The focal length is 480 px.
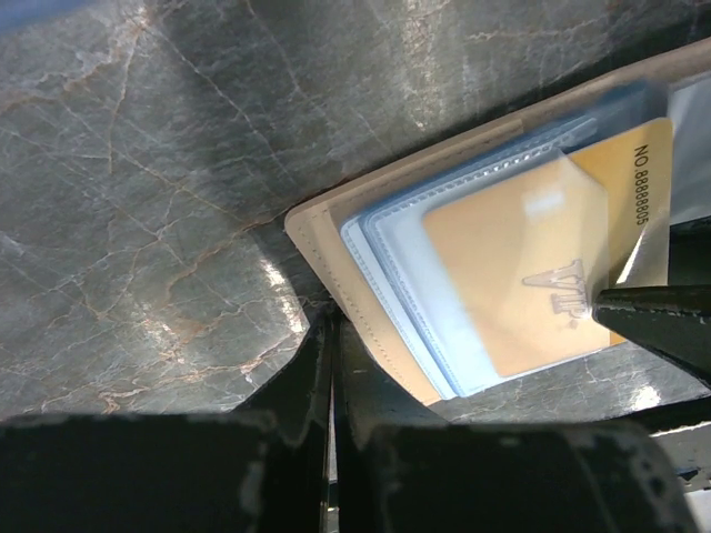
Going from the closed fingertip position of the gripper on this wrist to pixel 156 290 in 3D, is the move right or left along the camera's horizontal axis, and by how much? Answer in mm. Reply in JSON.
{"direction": "left", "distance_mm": 47}

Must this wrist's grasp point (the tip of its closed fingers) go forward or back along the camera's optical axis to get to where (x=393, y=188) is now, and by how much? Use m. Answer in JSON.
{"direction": "back", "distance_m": 0.036}

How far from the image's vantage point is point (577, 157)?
0.359ft

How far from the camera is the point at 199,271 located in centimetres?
12.6

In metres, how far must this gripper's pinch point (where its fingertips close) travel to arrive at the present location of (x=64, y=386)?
0.089

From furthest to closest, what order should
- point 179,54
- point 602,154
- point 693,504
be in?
1. point 693,504
2. point 602,154
3. point 179,54

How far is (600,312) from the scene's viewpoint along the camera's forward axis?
0.135 metres

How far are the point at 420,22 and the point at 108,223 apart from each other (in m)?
0.081

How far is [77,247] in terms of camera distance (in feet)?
0.373

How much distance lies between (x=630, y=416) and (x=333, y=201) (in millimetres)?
210

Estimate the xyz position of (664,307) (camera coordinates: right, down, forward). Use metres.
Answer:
(0.071, 0.009, 0.113)

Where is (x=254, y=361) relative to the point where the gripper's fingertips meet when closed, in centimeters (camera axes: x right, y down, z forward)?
(-2.6, 1.2, 0.8)

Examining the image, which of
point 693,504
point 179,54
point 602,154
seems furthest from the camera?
point 693,504

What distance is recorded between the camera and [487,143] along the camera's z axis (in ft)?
0.356

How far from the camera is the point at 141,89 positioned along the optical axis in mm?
90

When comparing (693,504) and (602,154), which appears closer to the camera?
(602,154)

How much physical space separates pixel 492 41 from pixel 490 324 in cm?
8.0

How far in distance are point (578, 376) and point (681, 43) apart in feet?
0.450

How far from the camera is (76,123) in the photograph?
0.093m

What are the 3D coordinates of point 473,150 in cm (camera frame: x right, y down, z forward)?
(2.6, -2.6, 10.9)

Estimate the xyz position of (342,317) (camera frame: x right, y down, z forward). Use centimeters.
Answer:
(-0.4, 1.5, 14.2)

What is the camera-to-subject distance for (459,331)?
0.145 m

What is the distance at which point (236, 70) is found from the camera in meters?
0.091

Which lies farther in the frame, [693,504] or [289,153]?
[693,504]

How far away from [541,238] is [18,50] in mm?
118

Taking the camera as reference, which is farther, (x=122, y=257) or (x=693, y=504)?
(x=693, y=504)

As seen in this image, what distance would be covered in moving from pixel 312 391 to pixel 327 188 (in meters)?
0.049
